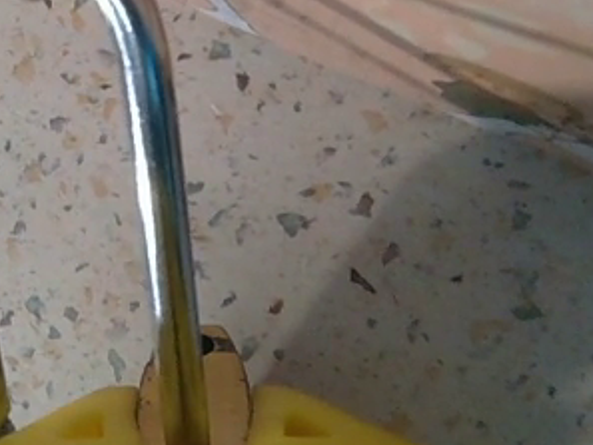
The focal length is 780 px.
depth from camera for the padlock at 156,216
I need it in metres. 0.063
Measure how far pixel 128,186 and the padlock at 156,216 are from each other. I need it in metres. 0.051
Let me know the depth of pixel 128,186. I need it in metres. 0.113
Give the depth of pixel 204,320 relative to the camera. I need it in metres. 0.111
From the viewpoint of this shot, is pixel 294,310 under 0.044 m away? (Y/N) N
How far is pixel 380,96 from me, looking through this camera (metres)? 0.108
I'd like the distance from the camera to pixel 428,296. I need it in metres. 0.107
